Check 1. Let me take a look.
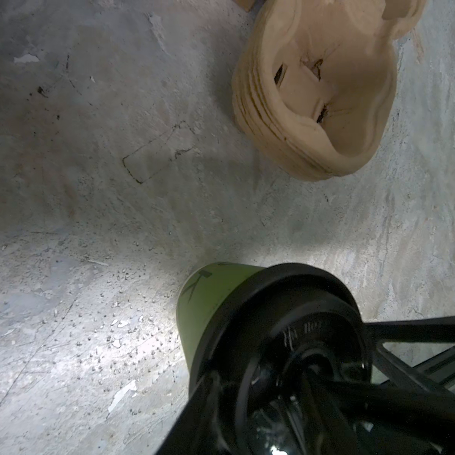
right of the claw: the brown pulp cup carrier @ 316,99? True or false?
True
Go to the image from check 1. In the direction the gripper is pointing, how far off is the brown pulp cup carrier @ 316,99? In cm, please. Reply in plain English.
The gripper's remaining advance to be level with the brown pulp cup carrier @ 316,99 is 16.4 cm.
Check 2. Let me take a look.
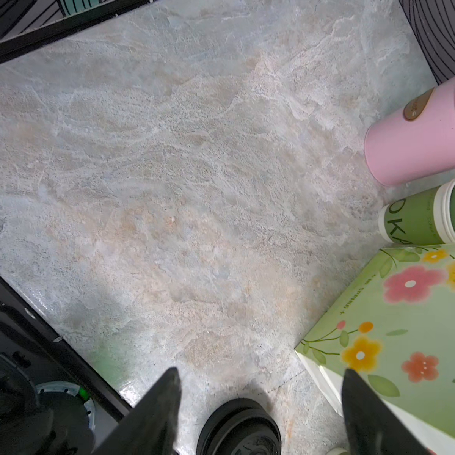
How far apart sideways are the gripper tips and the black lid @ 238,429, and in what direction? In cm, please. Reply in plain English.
Compared with the fingertips, the black lid @ 238,429 sits off to the side by 2.3 cm to the left.
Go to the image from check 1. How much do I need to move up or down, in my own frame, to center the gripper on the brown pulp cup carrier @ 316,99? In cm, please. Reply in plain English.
According to the wrist camera, the brown pulp cup carrier @ 316,99 sits relative to the claw's center line at 8.5 cm up.
